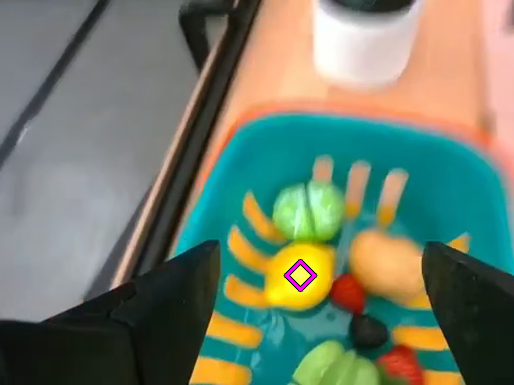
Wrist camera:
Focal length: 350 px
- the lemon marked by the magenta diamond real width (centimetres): 4.3
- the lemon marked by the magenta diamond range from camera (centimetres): 21.7
